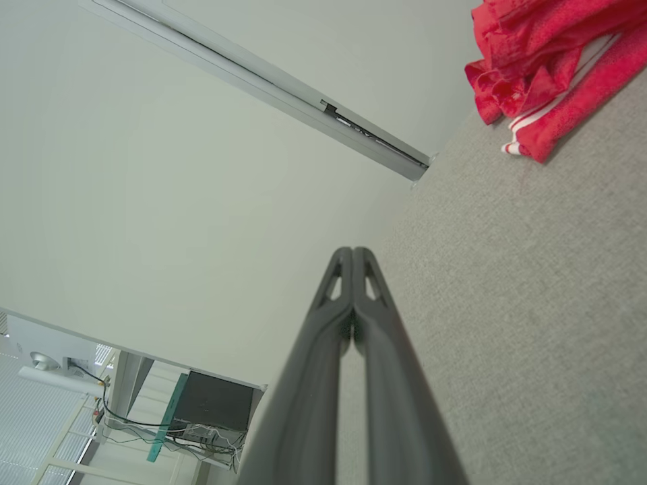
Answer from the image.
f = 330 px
Say which is nearer to the lens: the point at (228, 145) or the point at (474, 238). Answer: the point at (474, 238)
Can you see whether the point at (309, 21) or the point at (488, 137) is farther from the camera? Answer: the point at (309, 21)
Determine whether the dark box at (210, 405) or the point at (546, 203) is closer to the camera. Answer: the point at (546, 203)
If I drew a straight line from the point at (99, 361) to the point at (474, 238), how long would it be? Answer: 163.3 centimeters
How do the point at (99, 361) and the point at (576, 89) compare, which is closer to the camera? Answer: the point at (576, 89)
From the point at (576, 89), how far is the dark box at (210, 405)? Answer: 255.8 centimeters
